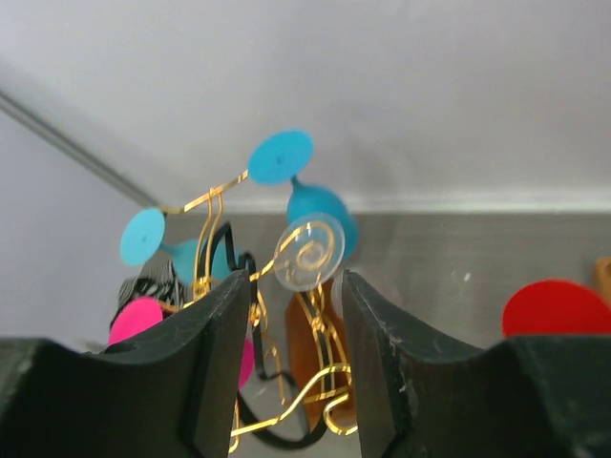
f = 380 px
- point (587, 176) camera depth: 0.470 metres
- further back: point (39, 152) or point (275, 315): Point (39, 152)
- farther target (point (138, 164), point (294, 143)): Point (138, 164)
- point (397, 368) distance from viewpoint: 0.066 metres
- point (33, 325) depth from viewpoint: 0.749 metres
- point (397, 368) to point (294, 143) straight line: 0.345 metres
